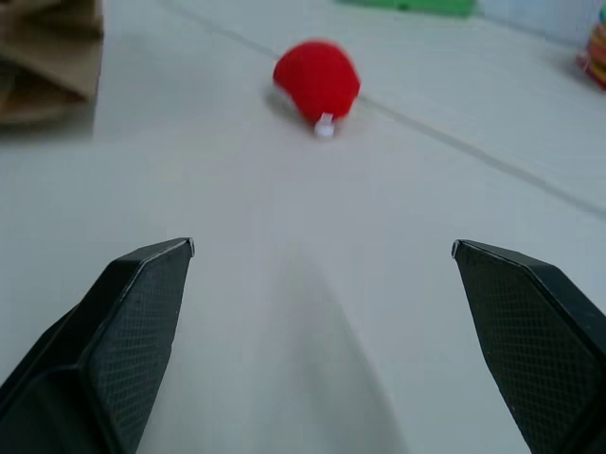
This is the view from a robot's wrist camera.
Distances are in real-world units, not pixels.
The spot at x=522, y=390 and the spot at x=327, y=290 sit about 8.6 cm from each other.
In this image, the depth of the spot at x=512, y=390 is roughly 7.4 cm.
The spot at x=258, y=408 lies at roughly 11.6 cm from the camera.
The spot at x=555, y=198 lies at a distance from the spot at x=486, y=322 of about 18.7 cm.
